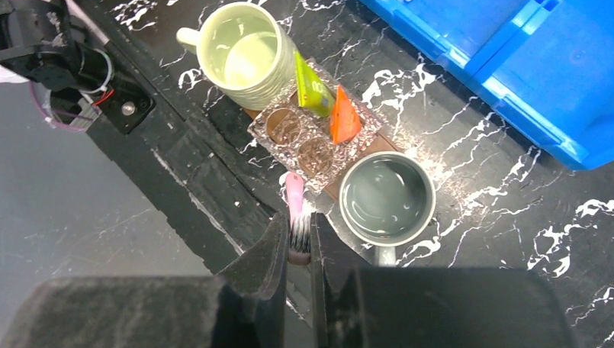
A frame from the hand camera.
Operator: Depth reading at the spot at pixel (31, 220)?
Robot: The spot at pixel (31, 220) sits about 0.513m away.
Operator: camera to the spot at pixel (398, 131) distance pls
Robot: 0.422m or so.
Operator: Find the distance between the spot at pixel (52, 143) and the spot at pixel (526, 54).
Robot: The distance is about 0.677m.
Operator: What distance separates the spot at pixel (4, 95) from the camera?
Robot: Close to 0.523m.
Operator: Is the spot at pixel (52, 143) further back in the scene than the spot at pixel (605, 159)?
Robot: Yes.
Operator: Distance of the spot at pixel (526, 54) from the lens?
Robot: Somewhere near 0.396m.
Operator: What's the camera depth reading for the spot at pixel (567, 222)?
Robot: I'd estimate 0.390m.
